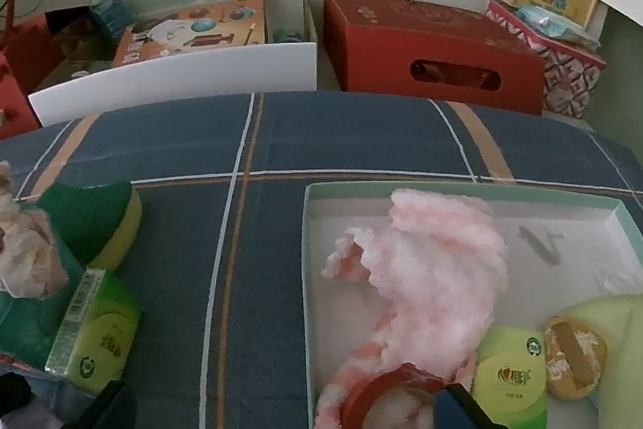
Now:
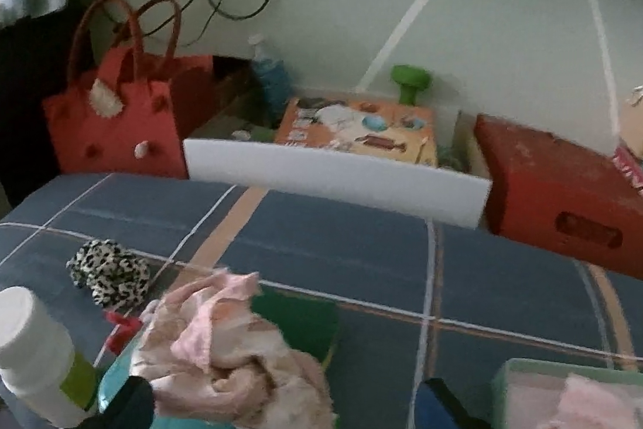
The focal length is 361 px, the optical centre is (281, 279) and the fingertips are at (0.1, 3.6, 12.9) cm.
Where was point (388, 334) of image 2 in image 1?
[194, 199]
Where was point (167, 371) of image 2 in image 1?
out of view
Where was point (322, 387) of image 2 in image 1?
[49, 232]
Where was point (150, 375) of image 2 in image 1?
out of view
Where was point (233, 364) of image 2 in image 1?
out of view
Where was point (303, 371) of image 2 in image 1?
[33, 222]
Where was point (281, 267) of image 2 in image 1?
[102, 171]
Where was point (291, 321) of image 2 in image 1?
[89, 207]
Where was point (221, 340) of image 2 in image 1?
out of view
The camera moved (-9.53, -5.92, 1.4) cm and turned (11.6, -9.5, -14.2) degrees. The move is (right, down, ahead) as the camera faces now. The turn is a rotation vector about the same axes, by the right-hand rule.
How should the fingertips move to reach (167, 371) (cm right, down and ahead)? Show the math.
In image 1: out of view, so can't triangulate
Estimated depth ≈ 12.8 cm
Right of the camera ≈ -4.3 cm
Down from the camera ≈ 3.4 cm
From the fingertips = (right, down, depth) − fingertips = (-4.3, 3.4, 12.8) − (0.1, 3.6, 12.9) = (-4.4, -0.2, -0.1) cm
Would the fingertips close on that exact spot? maybe
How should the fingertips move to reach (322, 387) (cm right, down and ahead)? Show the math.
In image 1: (49, 232)
Lens distortion: too large to triangulate
Estimated depth ≈ 14.2 cm
Right of the camera ≈ 1.7 cm
Down from the camera ≈ 4.4 cm
From the fingertips = (right, down, depth) − fingertips = (1.7, 4.4, 14.2) − (0.1, 3.6, 12.9) = (1.6, 0.8, 1.3) cm
Would the fingertips close on that exact spot? maybe
